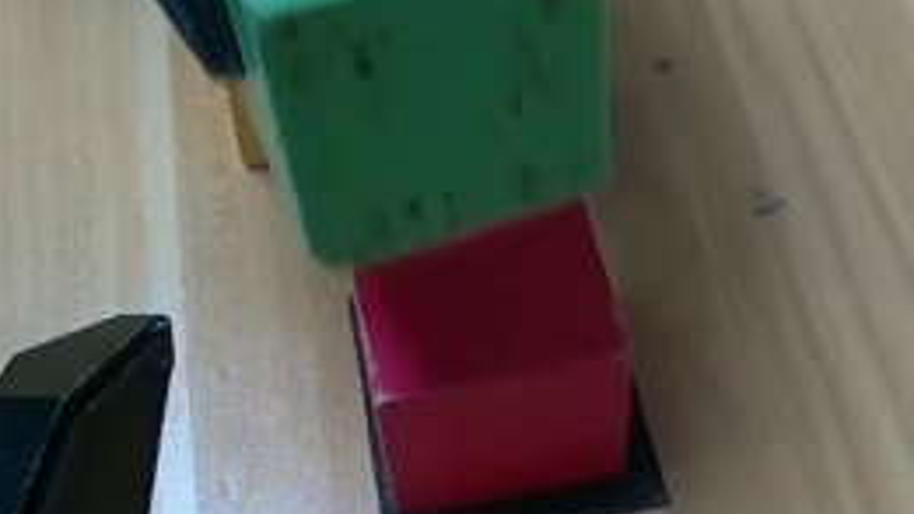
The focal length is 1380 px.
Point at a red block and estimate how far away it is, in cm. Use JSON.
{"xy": [492, 340], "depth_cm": 21.1}
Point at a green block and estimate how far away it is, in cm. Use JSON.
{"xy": [414, 5], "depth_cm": 15.6}
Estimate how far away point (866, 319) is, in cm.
25.5
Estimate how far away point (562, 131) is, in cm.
17.5
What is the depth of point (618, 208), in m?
0.275
